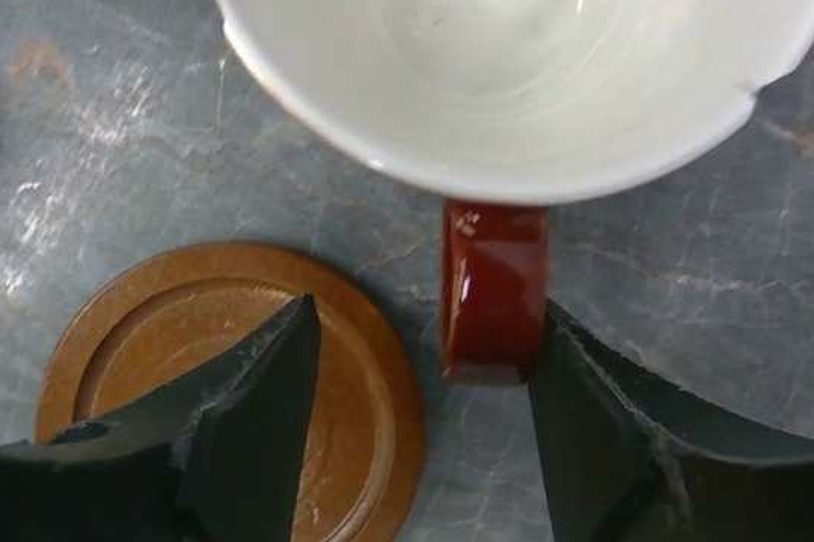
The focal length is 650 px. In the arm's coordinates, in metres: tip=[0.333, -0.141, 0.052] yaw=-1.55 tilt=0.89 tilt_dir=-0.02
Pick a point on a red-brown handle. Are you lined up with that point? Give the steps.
Red-brown handle: pixel (495, 292)
Spot straight below the gripper: (419, 307)
Gap right in the image ≈ 0.011 m
Gap up in the image ≈ 0.007 m
Image right, in the arm's axes = (cos(yaw), sin(yaw)) = (cos(-1.55), sin(-1.55)) = (0.021, -1.000)
Image up, in the arm's axes = (-sin(yaw), cos(yaw)) = (1.000, 0.021)
Move = gap right · image right + gap up · image up = 0.011 · (0.021, -1.000) + 0.007 · (1.000, 0.021) = (0.007, -0.011) m
New position = tip + move = (0.333, -0.141) + (0.007, -0.011) = (0.340, -0.152) m
Length of the move = √(0.007² + (-0.011)²) = 0.013 m
Lined up (within 0.02 m)? 0.013 < 0.02, so yes
